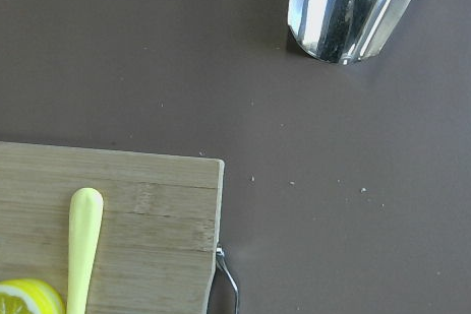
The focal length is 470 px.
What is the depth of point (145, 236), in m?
0.334
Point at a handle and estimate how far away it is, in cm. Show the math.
Location: (85, 210)
Endpoints: (69, 253), (95, 254)
Size in the image = √((95 − 69)² + (254 − 253)²) = 26 px
Actual size ≈ 1.7 cm
Depth = focal length × actual size / size in the image = 470 × 1.7 / 26 = 30.7 cm
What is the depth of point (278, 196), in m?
0.348
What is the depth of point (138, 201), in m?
0.335
